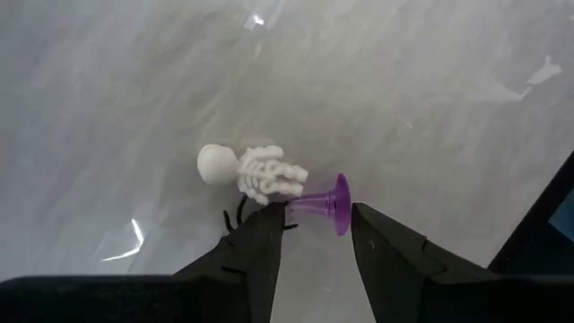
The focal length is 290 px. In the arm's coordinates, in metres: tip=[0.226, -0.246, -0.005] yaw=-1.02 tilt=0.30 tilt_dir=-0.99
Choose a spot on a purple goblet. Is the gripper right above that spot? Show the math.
Purple goblet: pixel (325, 204)
Spot straight below the gripper: (316, 215)
Offset right in the image ≈ 0.001 m
Offset up in the image ≈ 0.006 m
Image right, in the arm's axes = (cos(yaw), sin(yaw)) = (cos(-1.02), sin(-1.02)) = (0.523, -0.852)
Image up, in the arm's axes = (-sin(yaw), cos(yaw)) = (0.852, 0.523)
Move = offset right × image right + offset up × image up = 0.001 × (0.523, -0.852) + 0.006 × (0.852, 0.523) = (0.006, 0.002) m
New position = tip + move = (0.226, -0.246) + (0.006, 0.002) = (0.232, -0.244) m
Length of the move = √(0.006² + 0.002²) = 0.006 m
Lined up (within 0.02 m)? 0.006 < 0.02, so yes
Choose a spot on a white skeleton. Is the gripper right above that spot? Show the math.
White skeleton: pixel (253, 170)
Spot straight below the gripper: (316, 215)
Offset right in the image ≈ -0.024 m
Offset up in the image ≈ 0.023 m
Image right, in the arm's axes = (cos(yaw), sin(yaw)) = (cos(-1.02), sin(-1.02)) = (0.523, -0.852)
Image up, in the arm's axes = (-sin(yaw), cos(yaw)) = (0.852, 0.523)
Move = offset right × image right + offset up × image up = -0.024 × (0.523, -0.852) + 0.023 × (0.852, 0.523) = (0.007, 0.032) m
New position = tip + move = (0.226, -0.246) + (0.007, 0.032) = (0.233, -0.214) m
Length of the move = √(0.007² + 0.032²) = 0.033 m
Lined up (within 0.02 m)? 0.033 ≥ 0.02, so no
